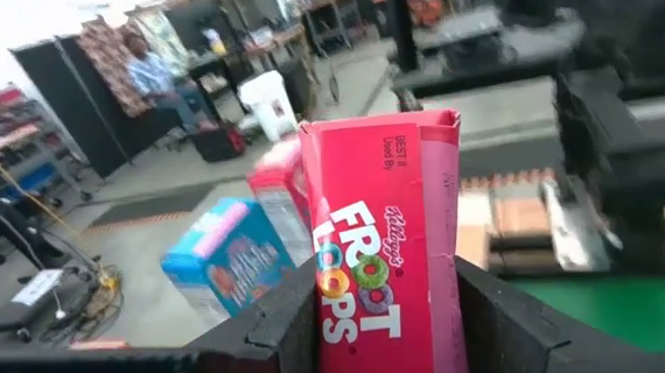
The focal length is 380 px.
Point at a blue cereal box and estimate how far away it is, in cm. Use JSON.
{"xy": [228, 261], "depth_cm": 25.9}
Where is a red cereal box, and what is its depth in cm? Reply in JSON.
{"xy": [380, 160], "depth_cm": 8.1}
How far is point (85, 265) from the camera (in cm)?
277.1
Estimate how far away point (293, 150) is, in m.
0.345
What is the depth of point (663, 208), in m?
0.371
